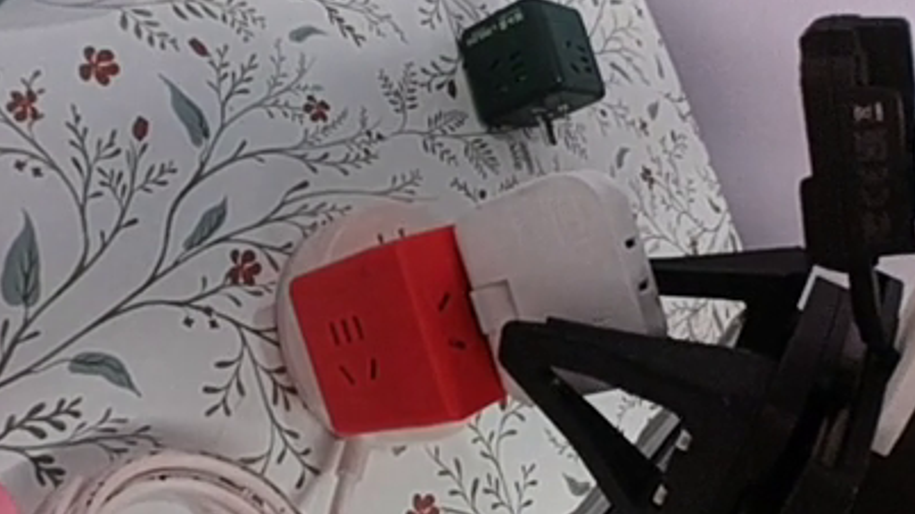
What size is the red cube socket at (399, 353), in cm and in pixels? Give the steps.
Real span ≈ 5.8 cm
Edge pixels: (368, 250), (422, 426)
Span in pixels = √((422 − 368)² + (426 − 250)²) = 184 px
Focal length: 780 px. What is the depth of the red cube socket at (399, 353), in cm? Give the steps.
Distance = focal length × real span / span in pixels = 780 × 5.8 / 184 = 24.6 cm
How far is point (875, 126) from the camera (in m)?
0.14
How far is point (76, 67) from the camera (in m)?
0.26
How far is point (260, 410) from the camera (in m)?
0.29
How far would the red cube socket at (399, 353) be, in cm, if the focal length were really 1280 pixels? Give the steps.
Distance = focal length × real span / span in pixels = 1280 × 5.8 / 184 = 40.3 cm
